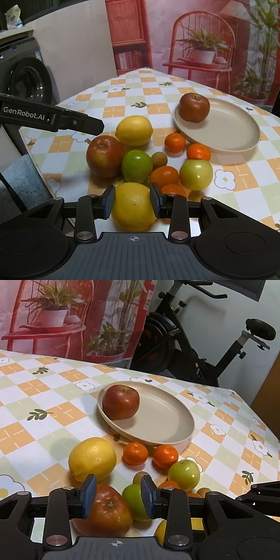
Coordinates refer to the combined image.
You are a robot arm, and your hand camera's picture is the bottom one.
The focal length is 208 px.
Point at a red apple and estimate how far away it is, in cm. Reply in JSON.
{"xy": [109, 510], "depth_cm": 18.6}
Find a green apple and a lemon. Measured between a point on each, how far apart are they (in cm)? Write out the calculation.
Green apple: at (134, 502), depth ≈ 21.9 cm
Lemon: at (93, 459), depth ≈ 23.9 cm
Difference across the image ≈ 6.6 cm
Depth difference = 23.9 - 21.9 = 2.0 cm
Total distance = √(difference across the image² + depth difference²) = √(6.6² + 2.0²) = 6.9 cm
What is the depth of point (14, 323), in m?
0.687
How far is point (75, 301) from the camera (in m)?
0.827
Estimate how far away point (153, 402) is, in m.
0.450
